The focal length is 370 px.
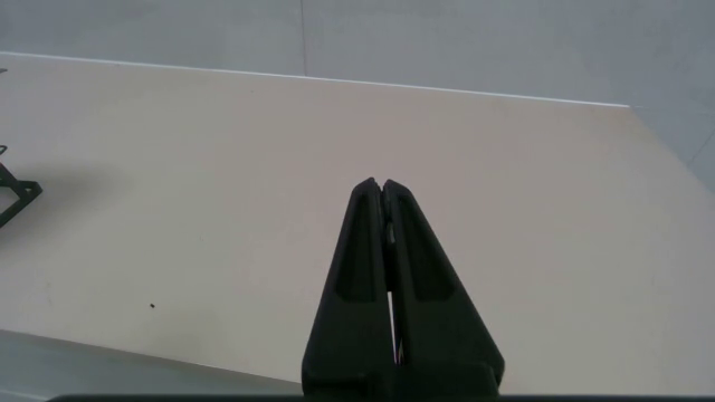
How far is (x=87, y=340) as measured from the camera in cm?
31.3

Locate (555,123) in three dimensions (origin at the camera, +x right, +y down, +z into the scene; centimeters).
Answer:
(31.4, -12.3, 57.1)

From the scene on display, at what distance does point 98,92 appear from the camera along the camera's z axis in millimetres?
597

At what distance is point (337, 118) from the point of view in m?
0.56

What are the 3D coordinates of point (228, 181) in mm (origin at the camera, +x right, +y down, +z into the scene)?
(-157, -25, 453)

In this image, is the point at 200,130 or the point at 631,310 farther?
the point at 200,130

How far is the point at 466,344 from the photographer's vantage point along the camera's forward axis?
0.07 meters

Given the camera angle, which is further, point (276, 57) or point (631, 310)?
point (276, 57)

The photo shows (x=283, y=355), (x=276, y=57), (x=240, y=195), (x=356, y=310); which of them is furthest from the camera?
(x=276, y=57)

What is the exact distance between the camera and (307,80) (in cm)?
64.0

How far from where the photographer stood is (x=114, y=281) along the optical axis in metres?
0.35

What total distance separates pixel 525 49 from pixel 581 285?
1.312ft

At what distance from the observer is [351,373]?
6.1 centimetres

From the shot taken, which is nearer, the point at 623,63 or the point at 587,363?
the point at 587,363

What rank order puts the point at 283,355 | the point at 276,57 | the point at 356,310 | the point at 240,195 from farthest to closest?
the point at 276,57
the point at 240,195
the point at 283,355
the point at 356,310

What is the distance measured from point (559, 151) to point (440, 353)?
0.54 metres

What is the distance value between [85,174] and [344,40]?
17.00 inches

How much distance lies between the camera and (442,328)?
0.227 feet

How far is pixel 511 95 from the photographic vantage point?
636mm

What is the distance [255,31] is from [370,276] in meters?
0.66

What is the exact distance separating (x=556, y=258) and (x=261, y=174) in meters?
0.35

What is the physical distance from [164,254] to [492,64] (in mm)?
558

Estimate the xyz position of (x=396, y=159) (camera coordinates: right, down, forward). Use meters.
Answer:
(0.054, -0.057, 0.494)
